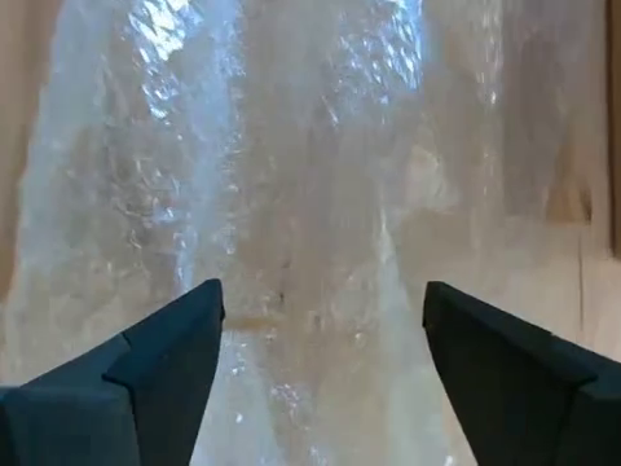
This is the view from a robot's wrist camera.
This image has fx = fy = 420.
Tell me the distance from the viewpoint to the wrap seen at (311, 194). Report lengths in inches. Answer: 7.1 inches
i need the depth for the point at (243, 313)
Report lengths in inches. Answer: 6.9 inches
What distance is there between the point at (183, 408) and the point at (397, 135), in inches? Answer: 5.7 inches
